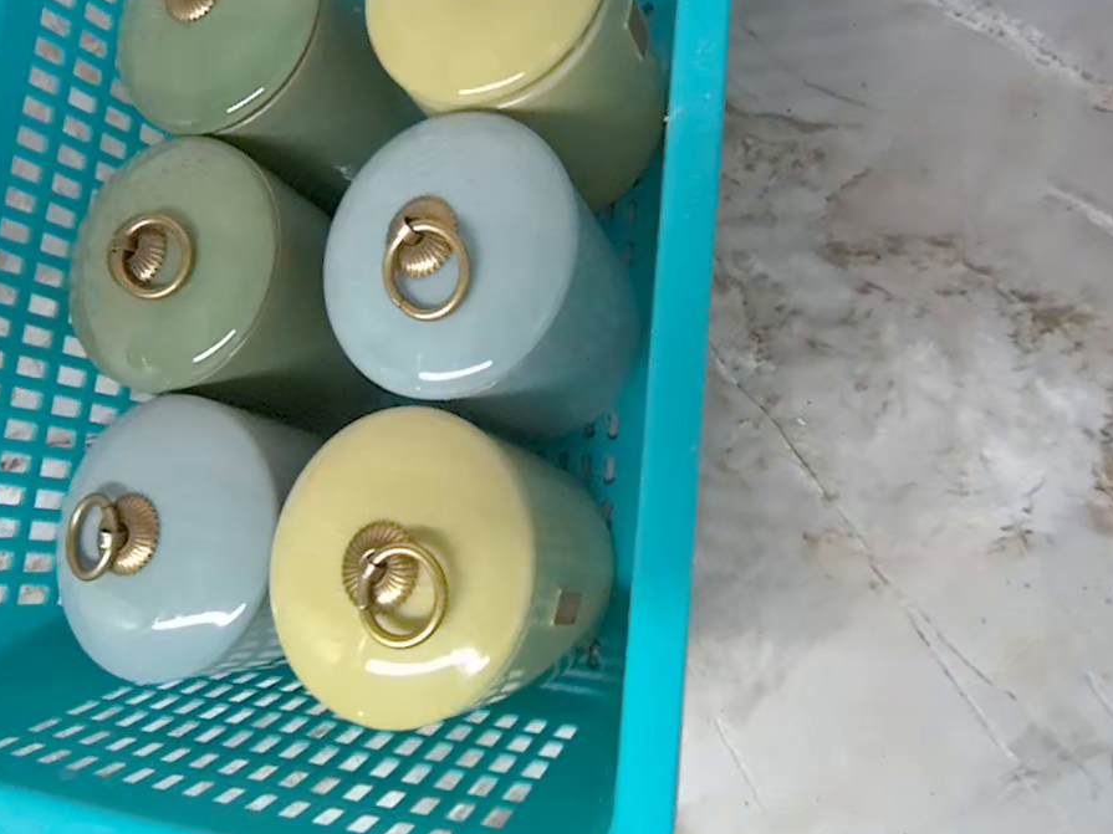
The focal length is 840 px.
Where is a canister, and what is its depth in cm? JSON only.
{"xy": [439, 553], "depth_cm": 20.9}
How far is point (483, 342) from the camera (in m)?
0.224
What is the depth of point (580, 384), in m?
0.267
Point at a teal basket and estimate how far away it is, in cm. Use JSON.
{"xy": [480, 833], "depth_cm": 21.4}
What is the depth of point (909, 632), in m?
0.268
